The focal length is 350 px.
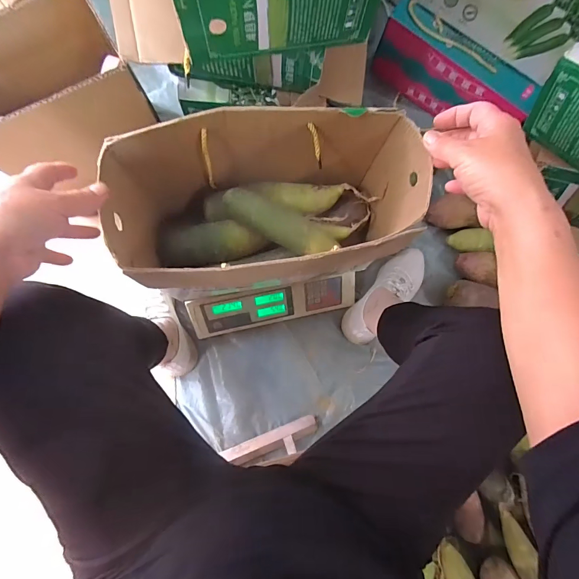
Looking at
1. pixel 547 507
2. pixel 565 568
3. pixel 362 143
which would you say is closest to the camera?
pixel 565 568

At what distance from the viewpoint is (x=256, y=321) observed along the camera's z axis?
71.8 centimetres

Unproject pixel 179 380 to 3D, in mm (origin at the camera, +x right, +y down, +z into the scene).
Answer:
(-228, 192, 722)

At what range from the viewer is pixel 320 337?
75.1 centimetres

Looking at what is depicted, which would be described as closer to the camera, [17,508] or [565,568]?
[565,568]

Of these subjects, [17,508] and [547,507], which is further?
[17,508]

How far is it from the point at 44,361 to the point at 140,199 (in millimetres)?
245

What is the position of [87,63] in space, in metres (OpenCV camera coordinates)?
(-0.351, -0.390, 0.650)

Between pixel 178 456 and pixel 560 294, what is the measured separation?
0.398 m

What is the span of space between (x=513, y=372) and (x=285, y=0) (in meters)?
0.489

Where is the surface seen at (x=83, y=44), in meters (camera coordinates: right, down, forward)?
(-0.345, -0.410, 0.631)

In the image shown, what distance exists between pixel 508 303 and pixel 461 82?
641 millimetres

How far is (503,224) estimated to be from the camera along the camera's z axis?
0.887ft

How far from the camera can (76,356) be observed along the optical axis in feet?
1.062

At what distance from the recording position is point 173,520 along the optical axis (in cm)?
35.6

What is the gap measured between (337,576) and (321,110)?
467 millimetres

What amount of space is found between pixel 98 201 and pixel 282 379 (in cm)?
51.5

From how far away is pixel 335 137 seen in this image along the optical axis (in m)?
0.473

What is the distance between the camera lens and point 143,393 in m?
0.377

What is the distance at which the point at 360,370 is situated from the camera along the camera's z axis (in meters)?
0.730

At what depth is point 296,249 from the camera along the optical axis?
511 millimetres

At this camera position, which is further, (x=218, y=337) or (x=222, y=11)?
(x=218, y=337)

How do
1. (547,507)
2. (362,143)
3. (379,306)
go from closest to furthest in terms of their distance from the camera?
(547,507) → (362,143) → (379,306)
